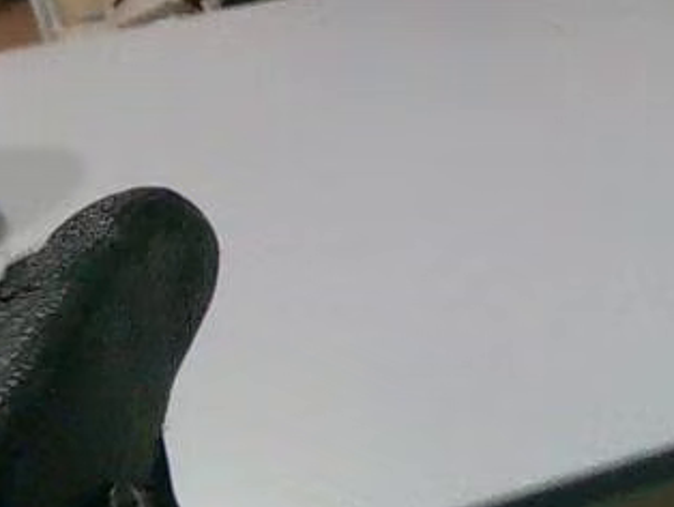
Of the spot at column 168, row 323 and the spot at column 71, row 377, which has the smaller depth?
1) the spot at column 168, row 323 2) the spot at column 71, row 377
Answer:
2)
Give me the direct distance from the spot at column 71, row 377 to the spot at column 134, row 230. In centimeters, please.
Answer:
2cm
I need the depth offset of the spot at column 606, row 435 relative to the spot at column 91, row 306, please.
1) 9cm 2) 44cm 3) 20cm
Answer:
3)
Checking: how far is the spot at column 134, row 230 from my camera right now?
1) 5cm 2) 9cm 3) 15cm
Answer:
2)
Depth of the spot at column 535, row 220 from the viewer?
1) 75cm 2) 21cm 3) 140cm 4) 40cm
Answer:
4)
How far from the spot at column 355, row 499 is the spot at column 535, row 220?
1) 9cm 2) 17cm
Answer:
2)
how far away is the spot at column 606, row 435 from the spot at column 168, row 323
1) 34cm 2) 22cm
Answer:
2)
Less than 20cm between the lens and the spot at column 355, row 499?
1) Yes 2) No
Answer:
2)
